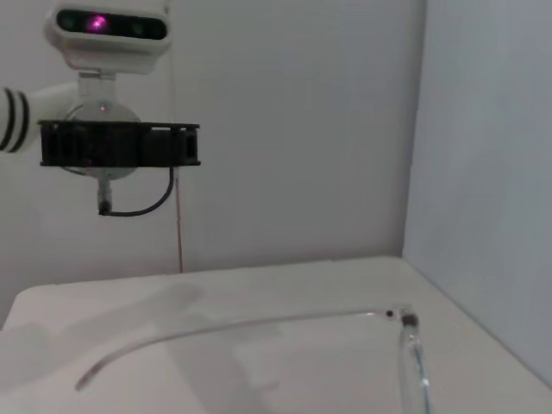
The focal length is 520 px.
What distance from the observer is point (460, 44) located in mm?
711

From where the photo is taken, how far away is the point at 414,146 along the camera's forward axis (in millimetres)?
846

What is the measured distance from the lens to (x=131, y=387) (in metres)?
0.55

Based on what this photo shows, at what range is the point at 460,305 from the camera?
0.74 meters

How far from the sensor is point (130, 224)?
31.41 inches

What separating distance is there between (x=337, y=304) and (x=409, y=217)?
0.23 metres

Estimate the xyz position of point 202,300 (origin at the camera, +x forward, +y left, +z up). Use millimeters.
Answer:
(720, 109, -127)

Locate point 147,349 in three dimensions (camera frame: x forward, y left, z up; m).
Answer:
(0.609, 0.156, -0.164)

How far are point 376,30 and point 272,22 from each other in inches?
6.57

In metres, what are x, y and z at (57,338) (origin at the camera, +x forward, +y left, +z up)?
(0.626, 0.266, -0.155)

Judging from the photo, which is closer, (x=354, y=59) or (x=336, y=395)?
(x=336, y=395)

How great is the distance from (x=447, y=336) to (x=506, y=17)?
0.40m

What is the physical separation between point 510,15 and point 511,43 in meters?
0.03

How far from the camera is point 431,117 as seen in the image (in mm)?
787

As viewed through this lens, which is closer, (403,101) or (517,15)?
(517,15)

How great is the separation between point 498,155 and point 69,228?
0.60 m

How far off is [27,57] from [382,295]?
0.59 meters

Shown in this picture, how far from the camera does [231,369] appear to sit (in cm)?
58.1

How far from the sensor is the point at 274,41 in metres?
0.77

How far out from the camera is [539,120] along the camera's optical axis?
1.918ft

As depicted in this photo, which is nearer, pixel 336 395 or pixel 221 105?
pixel 336 395
